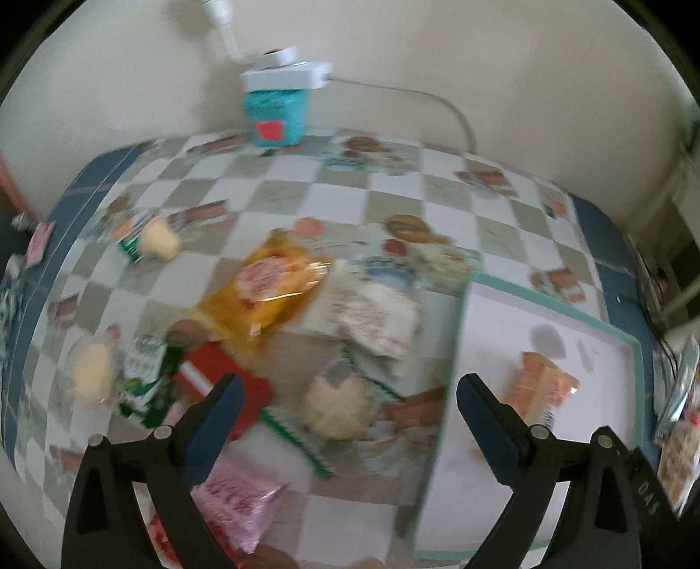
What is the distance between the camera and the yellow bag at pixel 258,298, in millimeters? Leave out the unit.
183

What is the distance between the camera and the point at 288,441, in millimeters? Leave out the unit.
173

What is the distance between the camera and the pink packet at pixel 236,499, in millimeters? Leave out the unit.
123

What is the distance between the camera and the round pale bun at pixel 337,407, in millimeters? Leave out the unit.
168

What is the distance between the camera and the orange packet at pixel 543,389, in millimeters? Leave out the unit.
158

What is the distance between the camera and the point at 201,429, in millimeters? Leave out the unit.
68

